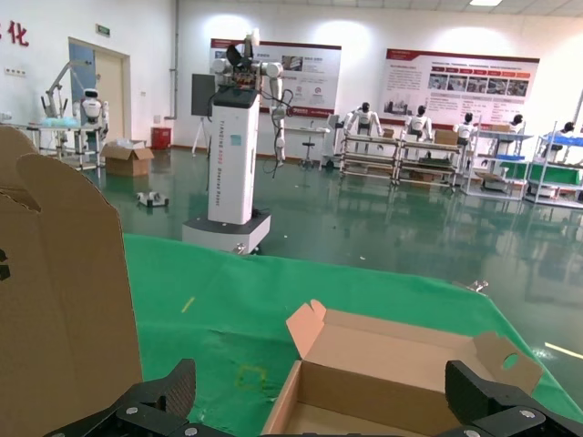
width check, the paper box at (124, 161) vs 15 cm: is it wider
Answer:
yes
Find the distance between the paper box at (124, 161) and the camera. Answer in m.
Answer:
The paper box at (124, 161) sits about 4.719 m away.
